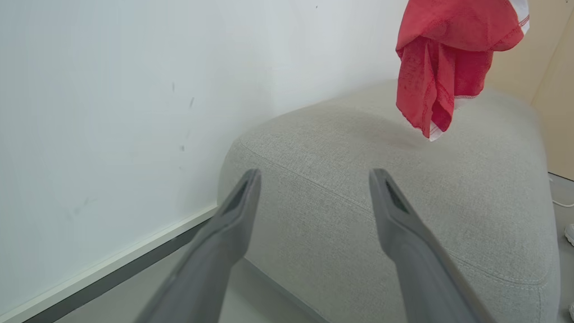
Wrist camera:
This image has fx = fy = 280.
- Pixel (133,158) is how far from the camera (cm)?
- About 50.9 centimeters from the camera.
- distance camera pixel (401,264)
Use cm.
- It's roughly 8.0 centimeters from the lens.
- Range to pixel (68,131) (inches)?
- Roughly 16.5 inches.
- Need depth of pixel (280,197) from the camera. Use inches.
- It's roughly 16.7 inches from the lens.
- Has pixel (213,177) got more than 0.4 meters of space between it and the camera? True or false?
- true
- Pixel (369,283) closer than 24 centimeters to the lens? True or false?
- false
